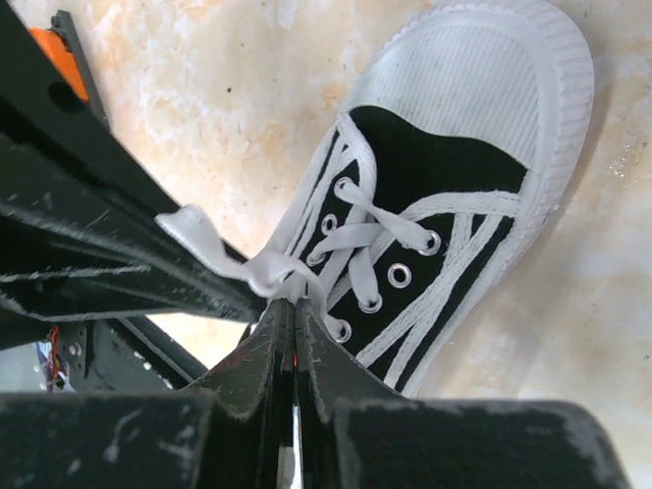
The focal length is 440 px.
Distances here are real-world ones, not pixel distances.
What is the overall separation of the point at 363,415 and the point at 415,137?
0.139m

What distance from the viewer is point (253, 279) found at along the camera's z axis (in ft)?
0.431

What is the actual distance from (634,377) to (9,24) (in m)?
0.224

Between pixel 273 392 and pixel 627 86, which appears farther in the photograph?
pixel 627 86

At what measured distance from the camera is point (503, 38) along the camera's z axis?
138 mm

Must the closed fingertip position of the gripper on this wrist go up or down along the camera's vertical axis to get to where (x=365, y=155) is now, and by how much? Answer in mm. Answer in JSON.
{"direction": "up", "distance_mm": 55}

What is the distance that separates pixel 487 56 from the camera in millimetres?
140

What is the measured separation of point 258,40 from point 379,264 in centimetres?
16.8

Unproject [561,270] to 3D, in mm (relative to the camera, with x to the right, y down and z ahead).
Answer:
(91, 10, 174)

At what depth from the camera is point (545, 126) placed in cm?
13.8

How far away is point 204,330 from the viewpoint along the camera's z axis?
0.326 metres

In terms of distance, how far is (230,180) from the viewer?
28.6 centimetres

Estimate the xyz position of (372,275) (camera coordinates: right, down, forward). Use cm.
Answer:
(1.6, 1.1, 15.8)

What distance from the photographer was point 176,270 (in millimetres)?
121

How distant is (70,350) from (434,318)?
1.457ft

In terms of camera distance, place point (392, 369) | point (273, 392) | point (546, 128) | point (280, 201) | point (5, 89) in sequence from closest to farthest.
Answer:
point (273, 392) → point (5, 89) → point (546, 128) → point (392, 369) → point (280, 201)

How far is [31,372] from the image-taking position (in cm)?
57.5

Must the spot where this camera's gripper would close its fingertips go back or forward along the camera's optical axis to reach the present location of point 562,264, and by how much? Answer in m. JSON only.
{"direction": "forward", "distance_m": 0.025}

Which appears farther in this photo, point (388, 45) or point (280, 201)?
point (280, 201)

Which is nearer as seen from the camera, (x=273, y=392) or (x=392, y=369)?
(x=273, y=392)

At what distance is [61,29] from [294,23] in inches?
10.81

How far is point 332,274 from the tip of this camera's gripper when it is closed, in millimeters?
22

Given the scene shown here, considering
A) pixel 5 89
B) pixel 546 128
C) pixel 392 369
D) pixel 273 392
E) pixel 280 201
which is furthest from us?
pixel 280 201

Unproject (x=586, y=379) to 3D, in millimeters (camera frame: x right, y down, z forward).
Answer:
(101, 52, 174)

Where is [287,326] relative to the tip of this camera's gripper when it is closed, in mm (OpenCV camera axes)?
(1, 0, -32)

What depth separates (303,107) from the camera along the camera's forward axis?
9.49 inches

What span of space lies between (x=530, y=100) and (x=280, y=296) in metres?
0.097
